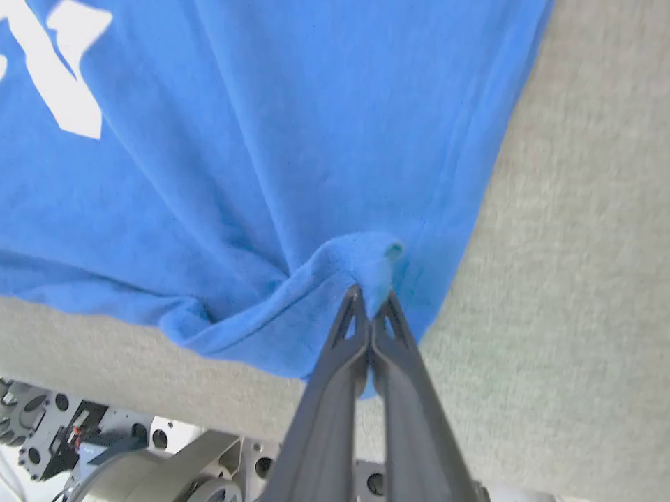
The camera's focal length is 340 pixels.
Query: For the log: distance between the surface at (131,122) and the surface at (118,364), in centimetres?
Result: 12.6 cm
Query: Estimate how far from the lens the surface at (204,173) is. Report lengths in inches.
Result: 5.4 in
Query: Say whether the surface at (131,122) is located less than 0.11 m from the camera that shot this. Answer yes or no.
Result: no
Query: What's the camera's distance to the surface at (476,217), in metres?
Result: 0.116 m
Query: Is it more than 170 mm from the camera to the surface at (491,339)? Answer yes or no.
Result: no
